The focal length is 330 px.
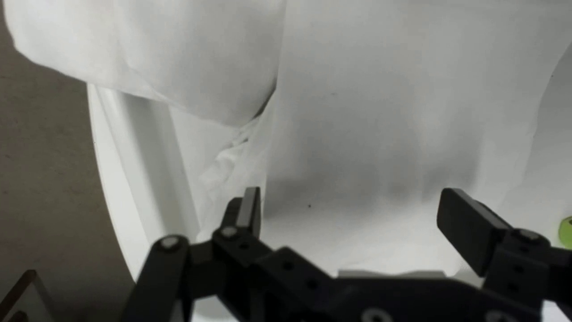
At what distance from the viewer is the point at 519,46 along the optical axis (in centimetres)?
15.2

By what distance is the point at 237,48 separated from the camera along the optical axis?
142mm

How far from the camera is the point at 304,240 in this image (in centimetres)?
17.2

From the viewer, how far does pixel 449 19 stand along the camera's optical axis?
14.1 centimetres

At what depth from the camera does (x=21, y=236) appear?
113.0cm

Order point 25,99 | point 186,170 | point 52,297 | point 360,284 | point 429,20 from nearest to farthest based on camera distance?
1. point 360,284
2. point 429,20
3. point 186,170
4. point 25,99
5. point 52,297

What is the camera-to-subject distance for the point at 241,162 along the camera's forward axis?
16.7 centimetres

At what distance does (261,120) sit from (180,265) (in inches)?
3.15

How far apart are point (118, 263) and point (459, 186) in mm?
1274

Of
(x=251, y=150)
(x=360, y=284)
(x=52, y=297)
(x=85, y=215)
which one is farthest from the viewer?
(x=52, y=297)

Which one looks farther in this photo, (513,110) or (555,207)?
(555,207)

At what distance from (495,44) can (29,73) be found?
1.075 metres

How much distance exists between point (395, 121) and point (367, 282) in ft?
0.281

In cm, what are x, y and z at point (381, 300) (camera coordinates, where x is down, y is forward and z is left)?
(3.6, 8.6, -2.5)

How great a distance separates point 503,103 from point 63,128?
3.529ft

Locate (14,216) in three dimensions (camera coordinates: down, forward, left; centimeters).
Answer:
(18.1, 109.1, 90.4)

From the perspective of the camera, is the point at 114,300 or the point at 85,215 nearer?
the point at 85,215

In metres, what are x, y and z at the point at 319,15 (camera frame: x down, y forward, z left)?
(-0.059, 0.132, -0.013)

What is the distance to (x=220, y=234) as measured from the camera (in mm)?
115

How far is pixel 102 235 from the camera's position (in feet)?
3.663

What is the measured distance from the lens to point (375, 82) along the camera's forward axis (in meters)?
0.146

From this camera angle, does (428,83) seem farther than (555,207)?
No

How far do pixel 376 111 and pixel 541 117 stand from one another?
11.4cm
